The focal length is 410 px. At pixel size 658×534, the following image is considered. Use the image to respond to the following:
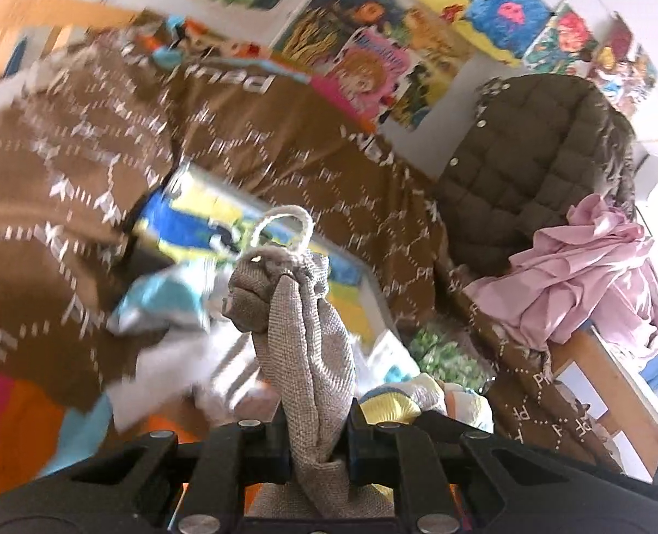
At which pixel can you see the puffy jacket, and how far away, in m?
(533, 163), 0.945 m

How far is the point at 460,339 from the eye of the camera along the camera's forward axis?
1.985 feet

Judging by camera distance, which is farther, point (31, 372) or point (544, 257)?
point (544, 257)

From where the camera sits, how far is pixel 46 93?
43.5cm

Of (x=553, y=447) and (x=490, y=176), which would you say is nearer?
(x=553, y=447)

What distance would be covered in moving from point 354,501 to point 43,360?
0.223m

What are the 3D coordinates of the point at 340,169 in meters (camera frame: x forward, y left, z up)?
(0.816, -0.024, 0.200)

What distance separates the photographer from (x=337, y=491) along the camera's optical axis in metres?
0.099

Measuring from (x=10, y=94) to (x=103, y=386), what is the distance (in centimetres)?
42.6

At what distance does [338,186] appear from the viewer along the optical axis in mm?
796

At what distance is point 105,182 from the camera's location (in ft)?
1.172

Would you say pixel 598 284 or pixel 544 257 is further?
pixel 544 257

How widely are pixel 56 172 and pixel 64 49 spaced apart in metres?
0.485

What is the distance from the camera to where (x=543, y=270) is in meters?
0.752

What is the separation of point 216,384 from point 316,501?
0.629 feet

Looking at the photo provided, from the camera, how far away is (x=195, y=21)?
3.380 feet

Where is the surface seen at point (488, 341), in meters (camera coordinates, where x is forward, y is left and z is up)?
(0.671, -0.283, -0.125)

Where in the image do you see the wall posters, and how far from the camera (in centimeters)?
(369, 17), 110.6 centimeters

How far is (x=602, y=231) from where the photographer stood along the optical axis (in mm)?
757
